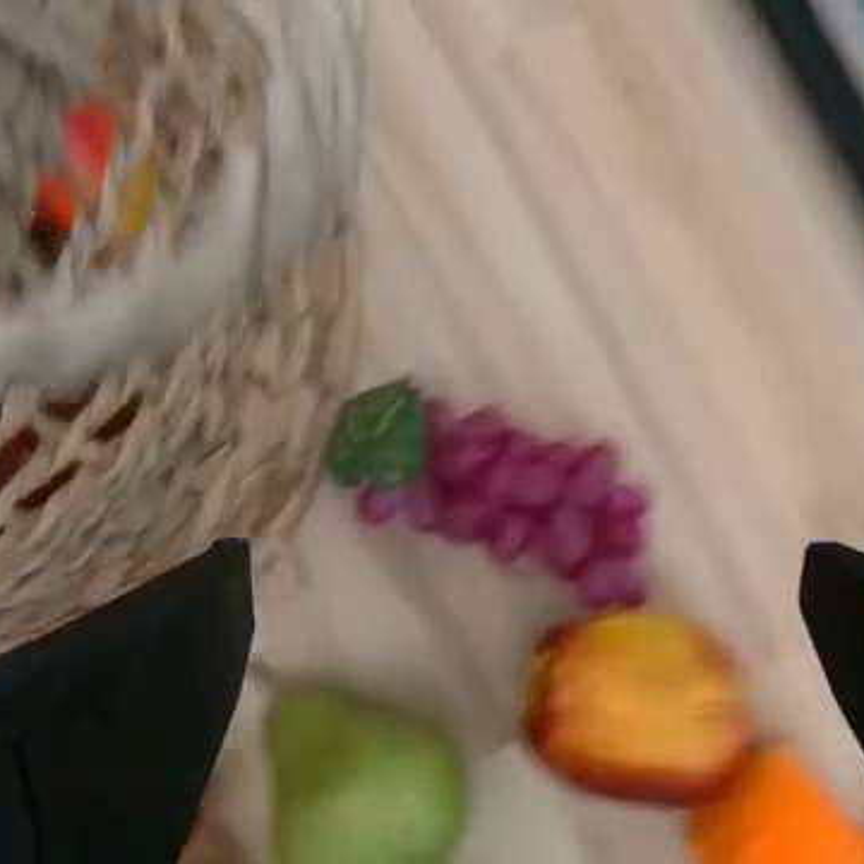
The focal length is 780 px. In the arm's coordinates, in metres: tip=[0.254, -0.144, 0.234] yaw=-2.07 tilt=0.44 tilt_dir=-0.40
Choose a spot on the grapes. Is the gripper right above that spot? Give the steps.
Grapes: pixel (507, 495)
Spot straight below the gripper: (518, 519)
Gap right in the image ≈ -0.004 m
Gap up in the image ≈ 0.009 m
Image right, in the arm's axes = (cos(yaw), sin(yaw)) = (cos(-2.07), sin(-2.07)) = (-0.479, -0.878)
Image up, in the arm's axes = (-sin(yaw), cos(yaw)) = (0.878, -0.479)
Move = gap right × image right + gap up × image up = -0.004 × (-0.479, -0.878) + 0.009 × (0.878, -0.479) = (0.010, -0.001) m
New position = tip + move = (0.254, -0.144) + (0.010, -0.001) = (0.264, -0.145) m
Distance to move = √(0.010² + (-0.001)²) = 0.010 m
Lined up (within 0.02 m)? 0.010 < 0.02, so yes
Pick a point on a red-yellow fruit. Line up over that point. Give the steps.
Red-yellow fruit: pixel (637, 704)
Spot straight below the gripper: (518, 519)
Gap right in the image ≈ 0.044 m
Gap up in the image ≈ -0.067 m
Image right, in the arm's axes = (cos(yaw), sin(yaw)) = (cos(-2.07), sin(-2.07)) = (-0.479, -0.878)
Image up, in the arm's axes = (-sin(yaw), cos(yaw)) = (0.878, -0.479)
Move = gap right × image right + gap up × image up = 0.044 × (-0.479, -0.878) + (-0.067) × (0.878, -0.479) = (-0.080, -0.007) m
New position = tip + move = (0.254, -0.144) + (-0.080, -0.007) = (0.174, -0.151) m
Distance to move = √((-0.080)² + (-0.007)²) = 0.080 m
Lined up before moving (within 0.02 m)? 0.080 ≥ 0.02, so no
